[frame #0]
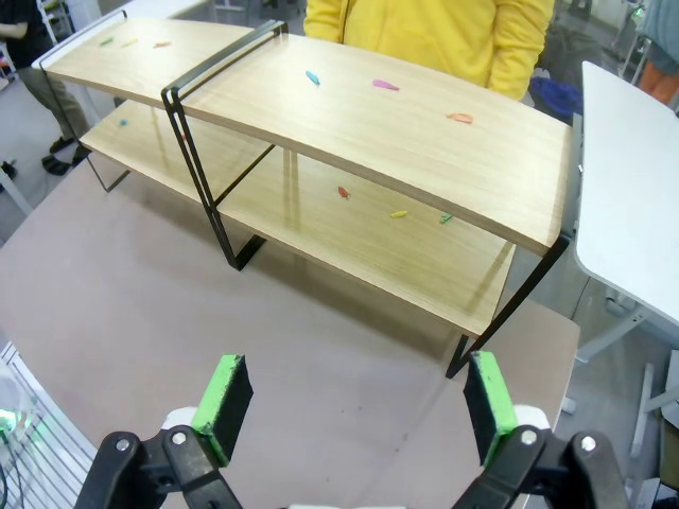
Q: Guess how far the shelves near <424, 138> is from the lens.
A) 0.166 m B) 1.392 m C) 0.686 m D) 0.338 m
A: D
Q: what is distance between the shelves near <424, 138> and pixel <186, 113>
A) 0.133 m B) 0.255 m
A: B
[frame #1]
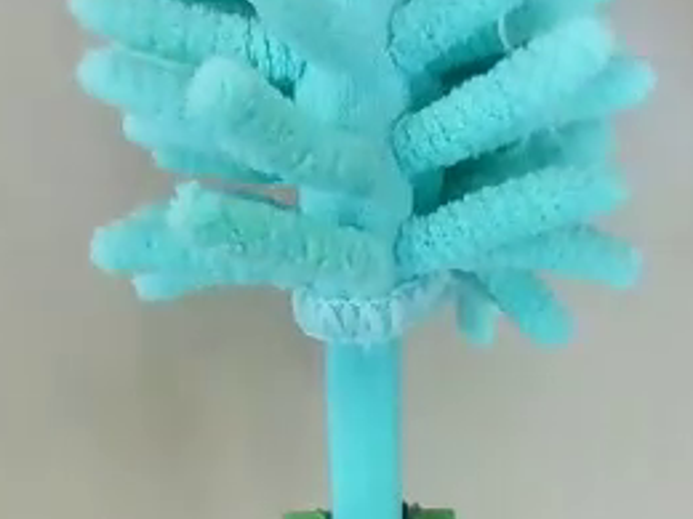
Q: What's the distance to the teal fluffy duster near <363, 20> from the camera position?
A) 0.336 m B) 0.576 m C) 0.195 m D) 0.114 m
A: D
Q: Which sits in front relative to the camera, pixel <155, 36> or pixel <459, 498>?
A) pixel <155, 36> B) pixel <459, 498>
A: A
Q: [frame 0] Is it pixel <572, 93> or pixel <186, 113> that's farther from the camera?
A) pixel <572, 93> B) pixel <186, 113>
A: A
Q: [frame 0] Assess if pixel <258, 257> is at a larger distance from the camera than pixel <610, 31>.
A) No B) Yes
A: A
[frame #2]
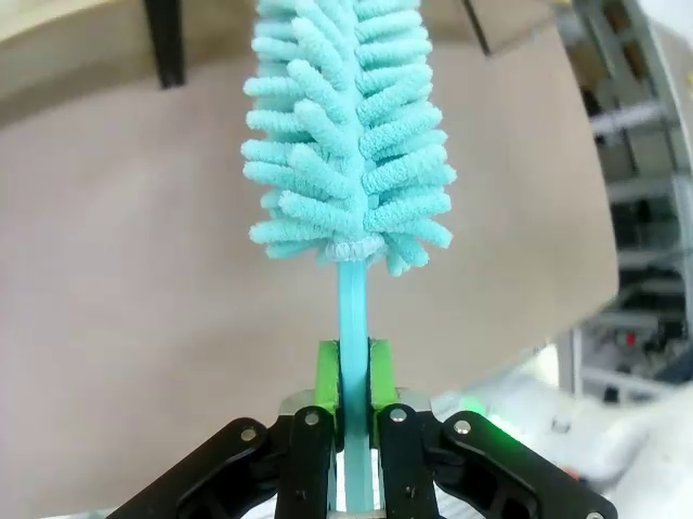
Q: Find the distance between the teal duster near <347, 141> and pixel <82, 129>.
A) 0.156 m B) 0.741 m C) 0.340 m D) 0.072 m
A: C
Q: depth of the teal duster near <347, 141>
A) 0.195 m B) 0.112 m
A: B
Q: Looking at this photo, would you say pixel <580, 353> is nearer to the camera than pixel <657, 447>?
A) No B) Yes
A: A
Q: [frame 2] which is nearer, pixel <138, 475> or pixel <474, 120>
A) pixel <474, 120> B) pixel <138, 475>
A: B
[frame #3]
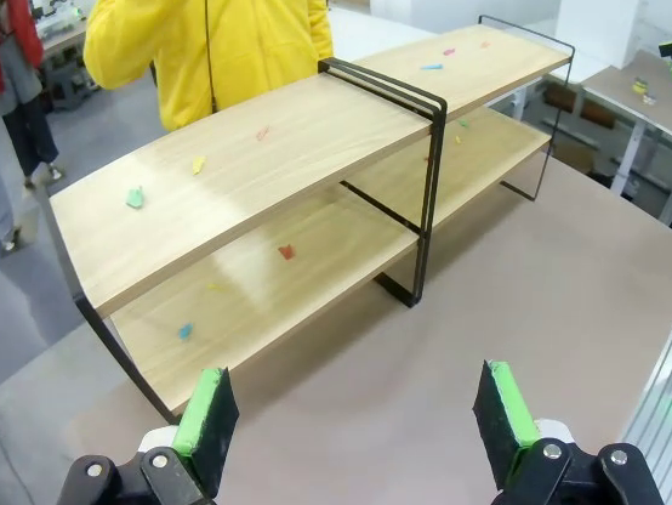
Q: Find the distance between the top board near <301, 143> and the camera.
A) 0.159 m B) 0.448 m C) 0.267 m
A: B
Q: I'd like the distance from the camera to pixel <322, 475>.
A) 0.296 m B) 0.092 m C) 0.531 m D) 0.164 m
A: C
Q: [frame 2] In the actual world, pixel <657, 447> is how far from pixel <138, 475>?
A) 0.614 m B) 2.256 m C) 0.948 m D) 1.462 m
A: A
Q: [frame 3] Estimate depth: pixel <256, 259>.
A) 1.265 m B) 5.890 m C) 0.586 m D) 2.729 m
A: C
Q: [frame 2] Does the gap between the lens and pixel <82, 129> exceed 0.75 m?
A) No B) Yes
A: A
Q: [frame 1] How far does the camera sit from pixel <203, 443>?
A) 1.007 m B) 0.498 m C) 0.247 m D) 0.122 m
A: C
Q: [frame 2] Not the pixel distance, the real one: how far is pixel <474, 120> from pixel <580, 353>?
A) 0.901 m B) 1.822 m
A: B
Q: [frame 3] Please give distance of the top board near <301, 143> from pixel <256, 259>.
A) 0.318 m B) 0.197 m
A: B
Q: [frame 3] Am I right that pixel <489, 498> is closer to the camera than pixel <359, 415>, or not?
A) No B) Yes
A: B
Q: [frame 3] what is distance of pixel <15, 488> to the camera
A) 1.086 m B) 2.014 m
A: A
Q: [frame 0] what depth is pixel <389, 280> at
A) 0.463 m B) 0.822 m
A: A
